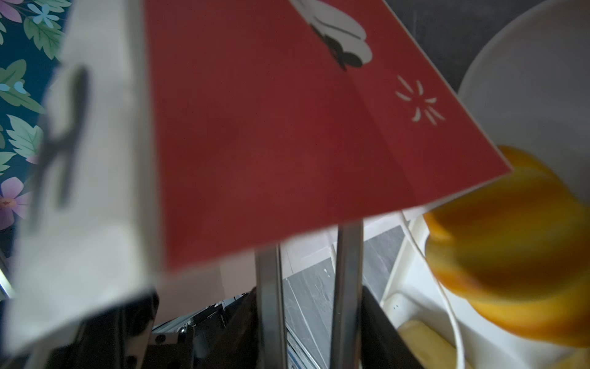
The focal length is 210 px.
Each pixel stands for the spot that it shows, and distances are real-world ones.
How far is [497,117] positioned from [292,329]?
40.5 centimetres

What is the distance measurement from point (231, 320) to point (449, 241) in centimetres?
10.5

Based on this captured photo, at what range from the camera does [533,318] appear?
8.6 centimetres

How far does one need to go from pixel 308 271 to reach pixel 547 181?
10.11 inches

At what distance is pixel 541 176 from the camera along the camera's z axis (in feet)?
0.299

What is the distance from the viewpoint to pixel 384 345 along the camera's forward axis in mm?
65

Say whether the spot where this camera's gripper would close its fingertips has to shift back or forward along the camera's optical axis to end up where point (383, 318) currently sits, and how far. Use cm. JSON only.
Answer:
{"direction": "back", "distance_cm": 2.0}

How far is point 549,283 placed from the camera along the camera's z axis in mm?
77

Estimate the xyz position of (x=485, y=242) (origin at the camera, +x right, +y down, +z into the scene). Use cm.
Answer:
(7.9, 2.7, 9.2)

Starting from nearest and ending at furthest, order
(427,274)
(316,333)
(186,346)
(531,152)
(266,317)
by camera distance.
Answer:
(266,317)
(531,152)
(186,346)
(427,274)
(316,333)

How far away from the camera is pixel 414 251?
16.1 cm

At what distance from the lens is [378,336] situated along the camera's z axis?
0.069 metres

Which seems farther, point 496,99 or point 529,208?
point 496,99

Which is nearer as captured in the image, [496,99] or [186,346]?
[496,99]

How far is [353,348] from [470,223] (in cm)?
7.5

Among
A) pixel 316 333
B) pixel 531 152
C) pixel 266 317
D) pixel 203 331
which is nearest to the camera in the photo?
pixel 266 317

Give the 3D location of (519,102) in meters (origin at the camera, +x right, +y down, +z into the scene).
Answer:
(0.105, -0.036, 0.102)

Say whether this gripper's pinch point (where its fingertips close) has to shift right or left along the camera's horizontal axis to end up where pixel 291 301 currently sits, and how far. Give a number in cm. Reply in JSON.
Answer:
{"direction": "left", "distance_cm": 2.7}

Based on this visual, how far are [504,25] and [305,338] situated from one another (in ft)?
1.352

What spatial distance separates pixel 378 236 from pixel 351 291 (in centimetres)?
12.5

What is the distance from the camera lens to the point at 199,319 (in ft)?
1.248

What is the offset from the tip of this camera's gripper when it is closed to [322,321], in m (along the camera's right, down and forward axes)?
(0.021, 0.138, 0.198)

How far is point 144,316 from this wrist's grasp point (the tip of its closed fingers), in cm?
9.5

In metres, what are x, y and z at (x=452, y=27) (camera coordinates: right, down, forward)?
(0.082, -0.081, 0.118)

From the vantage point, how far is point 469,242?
97mm

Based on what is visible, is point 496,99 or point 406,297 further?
point 406,297

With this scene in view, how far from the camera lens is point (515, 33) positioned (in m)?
0.097
